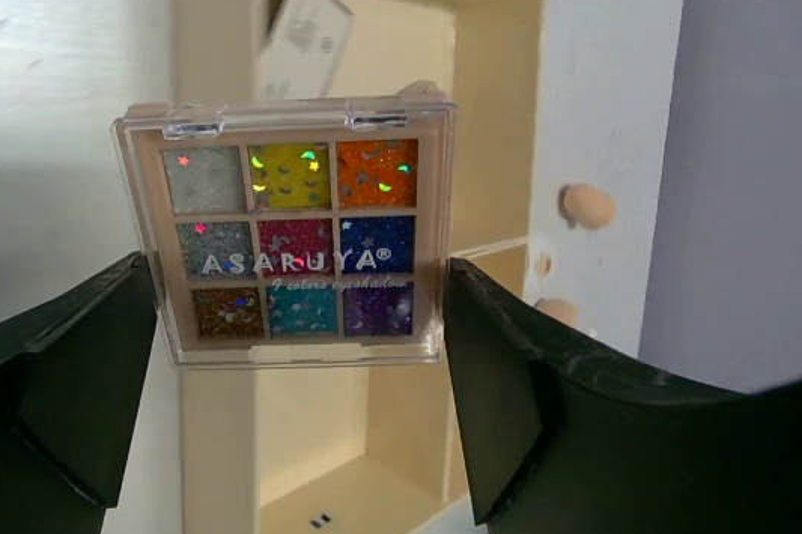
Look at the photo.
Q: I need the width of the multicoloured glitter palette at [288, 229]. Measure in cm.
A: Around 7 centimeters.
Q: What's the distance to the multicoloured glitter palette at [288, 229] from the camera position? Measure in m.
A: Around 0.13 meters.
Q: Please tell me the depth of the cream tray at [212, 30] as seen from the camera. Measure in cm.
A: Around 26 centimeters.
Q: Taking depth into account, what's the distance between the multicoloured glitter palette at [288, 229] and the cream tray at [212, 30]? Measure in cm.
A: Around 15 centimeters.
